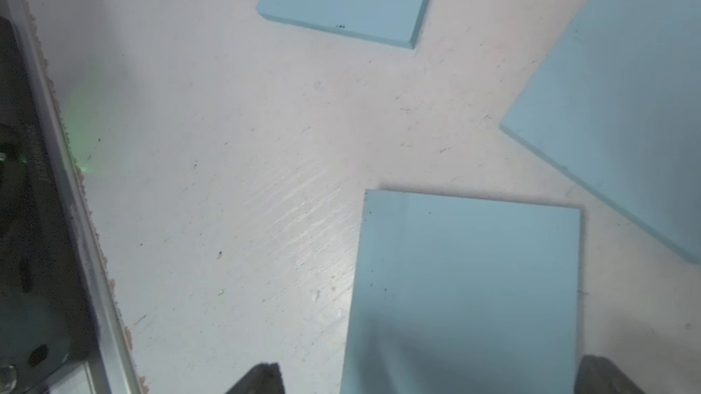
To line up with the pale blue sticky note at pixel x=464, y=321, the gripper must shift right.
Only counting the approach direction, the pale blue sticky note at pixel x=464, y=321 is forward of the fingertip plane by 0.028 m.
